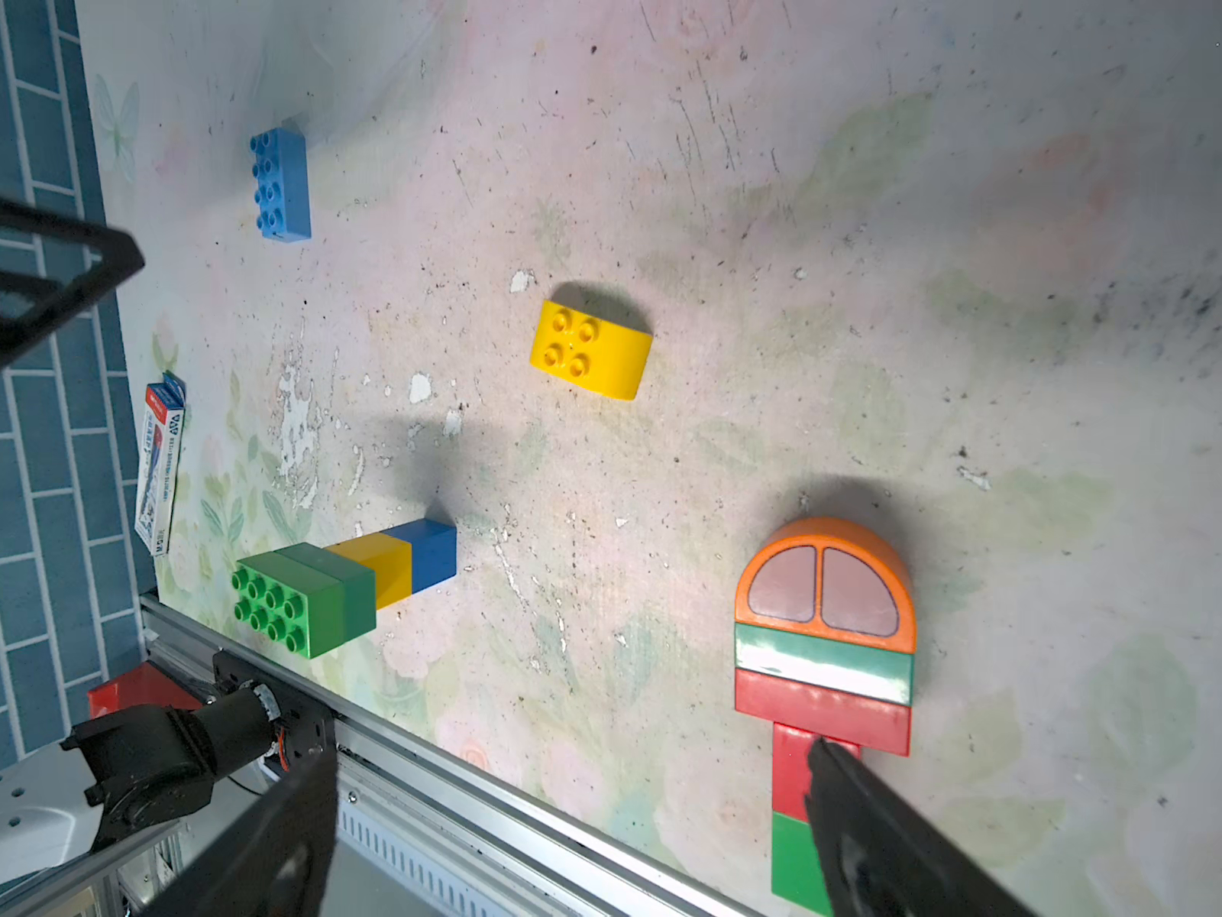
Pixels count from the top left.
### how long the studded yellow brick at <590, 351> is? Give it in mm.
approximately 57 millimeters

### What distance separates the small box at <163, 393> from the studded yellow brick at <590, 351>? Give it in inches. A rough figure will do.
approximately 21 inches

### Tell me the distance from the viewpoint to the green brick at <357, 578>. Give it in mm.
approximately 264 millimeters

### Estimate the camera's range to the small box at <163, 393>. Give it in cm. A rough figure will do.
approximately 54 centimeters

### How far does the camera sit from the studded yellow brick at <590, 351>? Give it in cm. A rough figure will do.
approximately 25 centimeters

